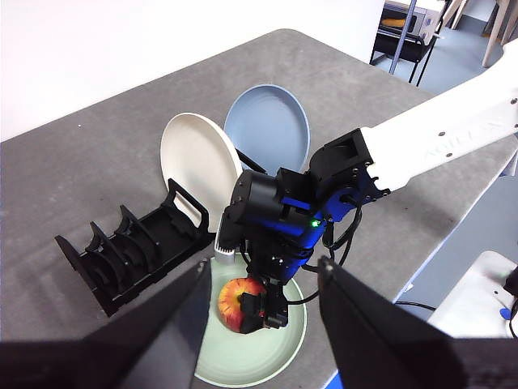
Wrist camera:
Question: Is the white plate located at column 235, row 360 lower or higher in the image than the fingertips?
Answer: lower

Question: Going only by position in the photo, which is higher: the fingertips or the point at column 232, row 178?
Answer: the point at column 232, row 178

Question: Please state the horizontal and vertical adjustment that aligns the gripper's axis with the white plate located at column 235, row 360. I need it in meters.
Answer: 0.040 m left, 0.307 m down

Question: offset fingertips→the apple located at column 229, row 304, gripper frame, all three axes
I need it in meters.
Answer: 0.047 m left, 0.231 m down, 0.287 m forward

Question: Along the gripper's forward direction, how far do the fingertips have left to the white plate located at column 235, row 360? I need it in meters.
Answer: approx. 0.269 m

